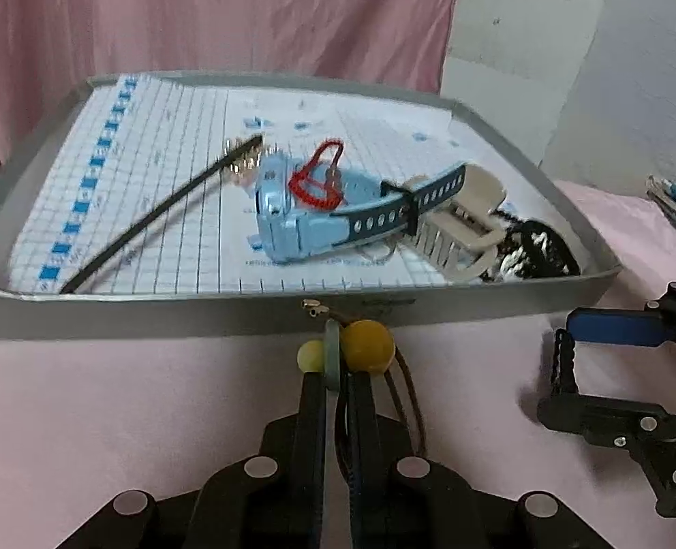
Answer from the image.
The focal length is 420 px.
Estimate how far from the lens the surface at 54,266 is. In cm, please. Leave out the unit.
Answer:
16.5
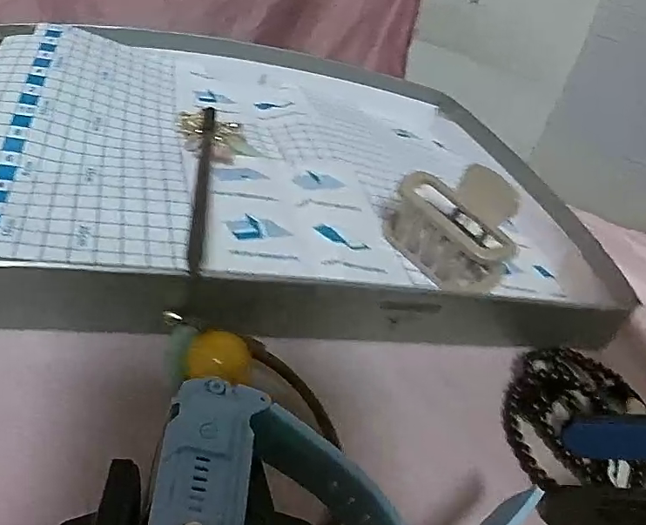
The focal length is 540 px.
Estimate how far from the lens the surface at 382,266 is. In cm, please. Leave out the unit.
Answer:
24.1
